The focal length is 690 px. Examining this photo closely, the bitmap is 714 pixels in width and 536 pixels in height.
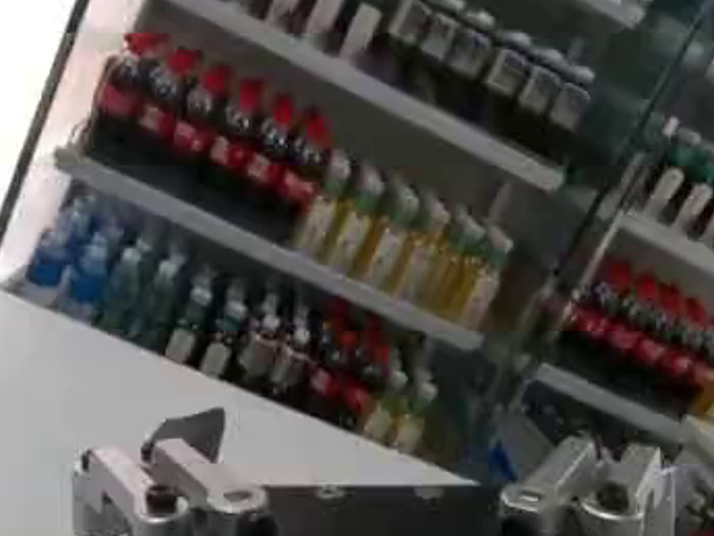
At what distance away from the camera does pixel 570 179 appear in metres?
1.334

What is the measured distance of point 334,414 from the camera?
55.02 inches

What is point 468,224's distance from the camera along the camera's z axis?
137.2 centimetres

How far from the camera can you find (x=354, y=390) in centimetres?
138.2

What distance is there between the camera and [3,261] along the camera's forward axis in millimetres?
1188

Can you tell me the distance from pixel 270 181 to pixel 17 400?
2.904ft

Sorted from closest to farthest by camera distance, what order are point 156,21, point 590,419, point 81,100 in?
1. point 81,100
2. point 156,21
3. point 590,419

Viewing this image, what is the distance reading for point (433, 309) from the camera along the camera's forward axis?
4.537 ft

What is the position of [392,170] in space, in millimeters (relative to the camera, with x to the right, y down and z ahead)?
(82, -233, 1642)

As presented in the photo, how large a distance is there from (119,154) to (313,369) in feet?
1.830

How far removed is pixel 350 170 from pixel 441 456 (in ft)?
1.961

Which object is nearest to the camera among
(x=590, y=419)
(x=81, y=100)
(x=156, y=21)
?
(x=81, y=100)

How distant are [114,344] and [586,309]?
3.657 feet

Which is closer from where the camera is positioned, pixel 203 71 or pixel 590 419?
pixel 203 71

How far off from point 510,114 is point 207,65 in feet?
1.965

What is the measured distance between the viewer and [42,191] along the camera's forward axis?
4.014 ft

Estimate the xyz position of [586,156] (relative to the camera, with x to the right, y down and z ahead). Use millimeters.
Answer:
(435, -213, 1314)

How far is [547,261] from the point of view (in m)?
1.305

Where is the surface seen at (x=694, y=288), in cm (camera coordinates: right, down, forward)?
(87.2, 5.3, 180.7)

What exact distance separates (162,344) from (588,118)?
94.3 cm

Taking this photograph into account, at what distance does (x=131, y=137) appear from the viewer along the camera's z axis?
122.5 cm

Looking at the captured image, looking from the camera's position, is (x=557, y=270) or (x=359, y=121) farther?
(x=359, y=121)

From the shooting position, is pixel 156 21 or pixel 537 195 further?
pixel 537 195
